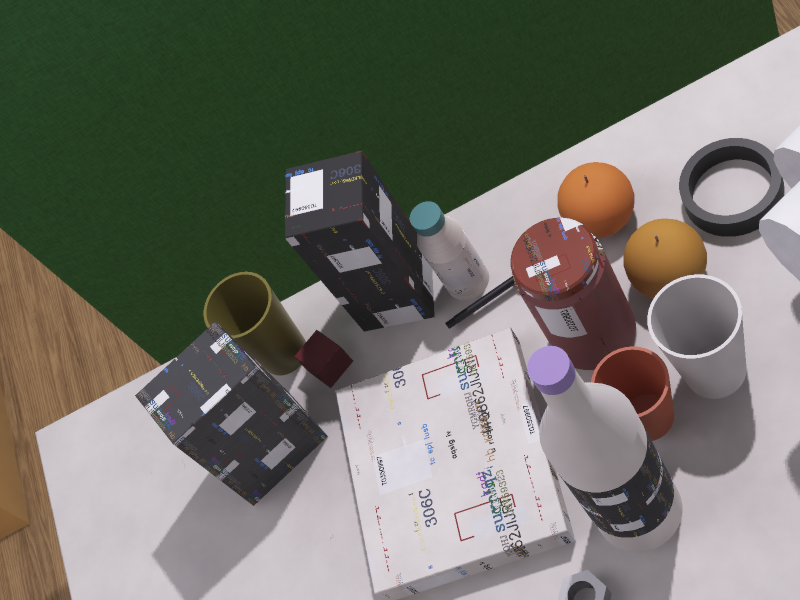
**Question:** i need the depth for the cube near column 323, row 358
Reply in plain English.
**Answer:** The depth of the cube near column 323, row 358 is 1.35 m.

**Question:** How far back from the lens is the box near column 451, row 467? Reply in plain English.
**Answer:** Relative to the camera, the box near column 451, row 467 sits at a depth of 1.25 m.

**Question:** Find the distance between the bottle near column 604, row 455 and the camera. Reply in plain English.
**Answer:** The bottle near column 604, row 455 has a depth from the camera of 1.02 m.

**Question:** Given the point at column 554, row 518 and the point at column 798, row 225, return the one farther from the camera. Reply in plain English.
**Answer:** Of the point at column 554, row 518 and the point at column 798, row 225, the more remote from the camera is the point at column 554, row 518.

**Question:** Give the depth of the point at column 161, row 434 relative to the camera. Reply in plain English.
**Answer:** Measured from the camera, the point at column 161, row 434 is 1.42 m away.

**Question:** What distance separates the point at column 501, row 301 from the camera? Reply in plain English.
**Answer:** Along the camera's viewing axis, the point at column 501, row 301 is 1.35 m out.

